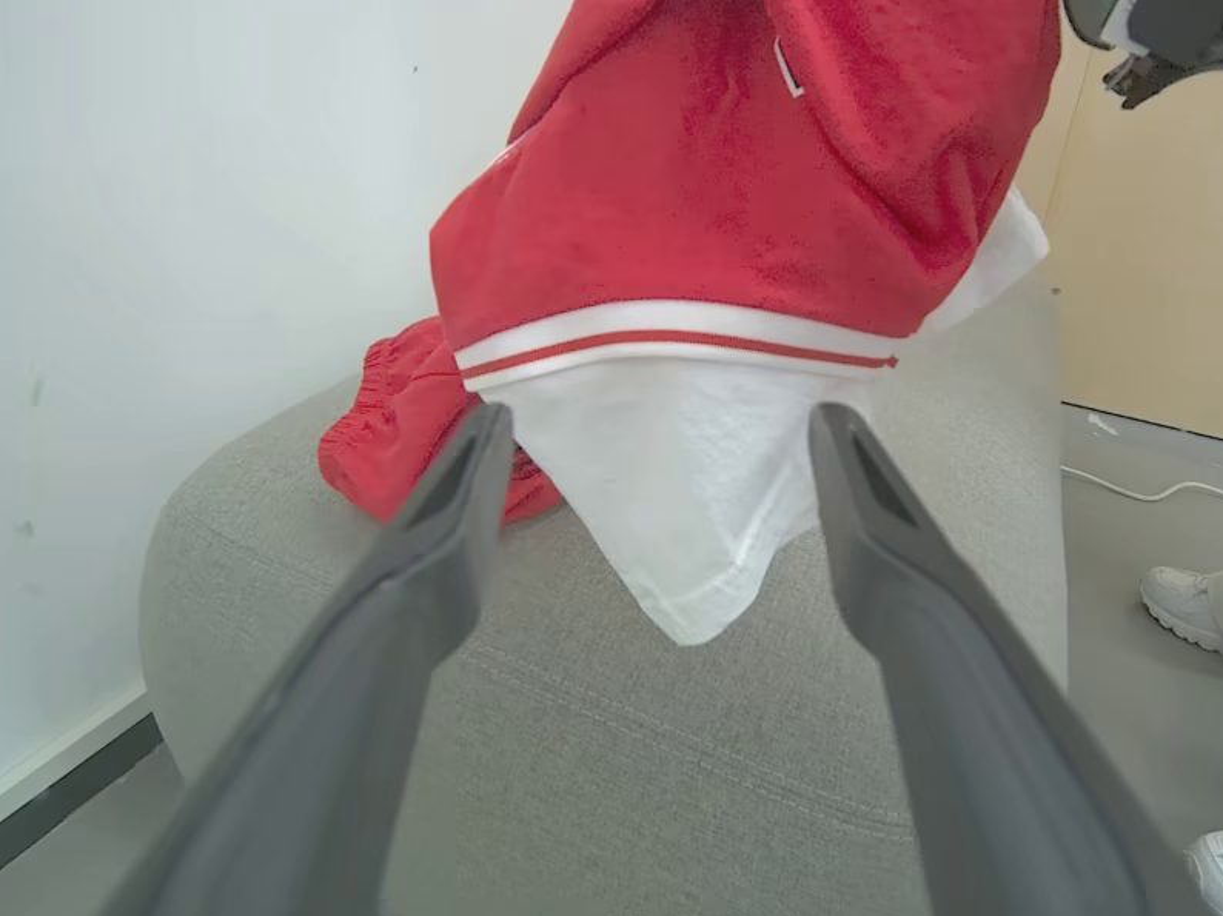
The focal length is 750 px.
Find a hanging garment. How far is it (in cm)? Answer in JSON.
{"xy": [747, 123], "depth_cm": 21.5}
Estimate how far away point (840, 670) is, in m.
0.366
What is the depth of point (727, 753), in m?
0.343
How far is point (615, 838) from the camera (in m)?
0.348
